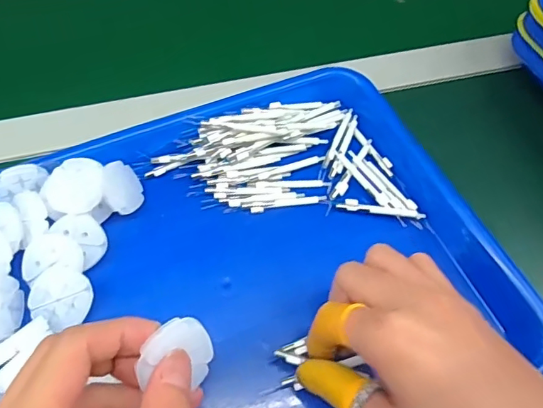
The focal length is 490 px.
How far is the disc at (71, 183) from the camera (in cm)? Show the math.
Opposite edges: (40, 190), (103, 190)
Real size ~ 4.0 cm
Apparent size = 103 - 40 = 63 px
Distance from the camera = focal length * real size / apparent size = 490 * 4.0 / 63 = 31.1 cm
